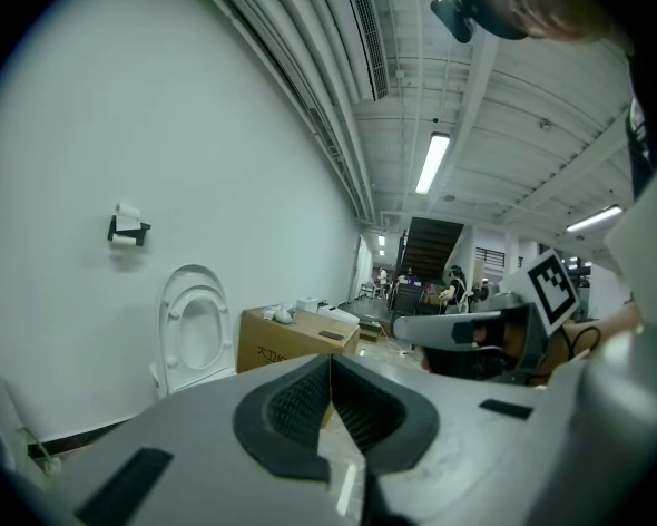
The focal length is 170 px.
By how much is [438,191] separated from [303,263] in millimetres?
2579

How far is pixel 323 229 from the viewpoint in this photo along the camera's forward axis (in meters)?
2.461

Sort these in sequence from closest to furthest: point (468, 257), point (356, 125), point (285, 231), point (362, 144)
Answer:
1. point (285, 231)
2. point (356, 125)
3. point (362, 144)
4. point (468, 257)

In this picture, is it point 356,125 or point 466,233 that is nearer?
point 356,125

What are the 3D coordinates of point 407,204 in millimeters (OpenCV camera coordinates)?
(1739, -1312, 3435)

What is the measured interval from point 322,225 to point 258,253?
50.18 inches

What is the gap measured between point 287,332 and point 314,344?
20.1 centimetres

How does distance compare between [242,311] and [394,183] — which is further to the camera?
[394,183]

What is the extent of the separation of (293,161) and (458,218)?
3.604 m

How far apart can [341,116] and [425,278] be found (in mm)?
4699

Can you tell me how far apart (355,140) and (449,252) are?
162.17 inches

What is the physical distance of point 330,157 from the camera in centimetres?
200.0

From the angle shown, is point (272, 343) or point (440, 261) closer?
point (272, 343)

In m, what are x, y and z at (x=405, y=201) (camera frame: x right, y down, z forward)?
(1.630, -1.318, 3.261)

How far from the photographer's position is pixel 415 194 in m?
3.145

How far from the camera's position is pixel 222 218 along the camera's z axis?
0.938 meters

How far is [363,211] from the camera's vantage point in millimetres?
3788

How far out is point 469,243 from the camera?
330.6 centimetres

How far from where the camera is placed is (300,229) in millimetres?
1852

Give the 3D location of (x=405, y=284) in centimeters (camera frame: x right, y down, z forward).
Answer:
(169.9, 47.0, 346.5)

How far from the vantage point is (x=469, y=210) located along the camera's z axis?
2925mm

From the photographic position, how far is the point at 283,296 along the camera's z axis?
1733mm

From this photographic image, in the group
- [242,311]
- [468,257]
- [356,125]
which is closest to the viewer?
[242,311]
